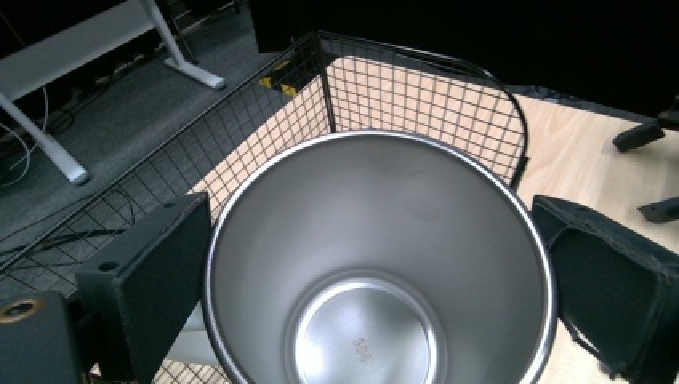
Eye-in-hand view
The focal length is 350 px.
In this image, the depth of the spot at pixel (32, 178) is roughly 1.535 metres.
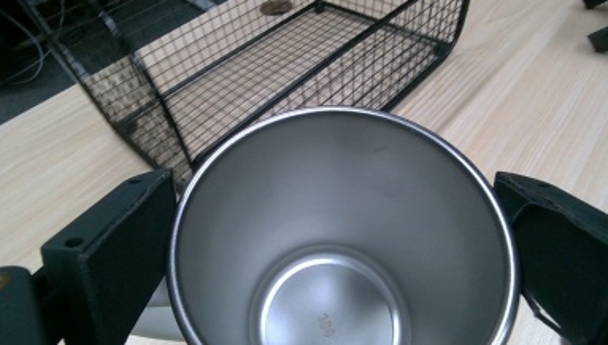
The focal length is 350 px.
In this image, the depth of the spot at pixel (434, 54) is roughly 0.386 metres.
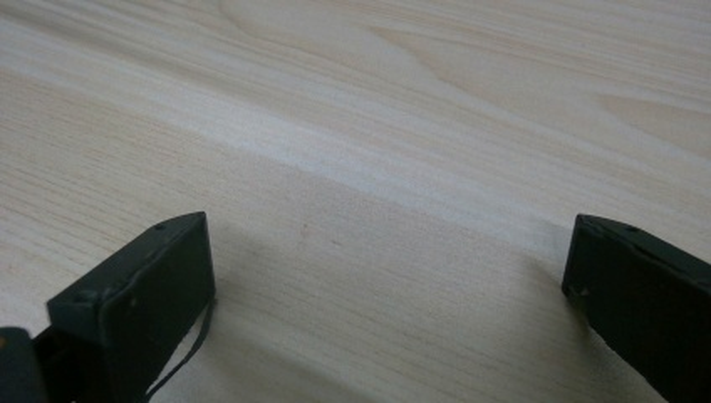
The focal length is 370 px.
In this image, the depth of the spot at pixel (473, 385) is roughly 0.088 metres.
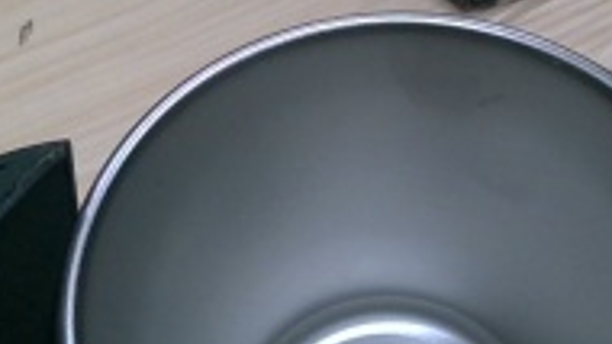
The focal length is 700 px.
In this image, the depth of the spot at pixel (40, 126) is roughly 0.262 metres.
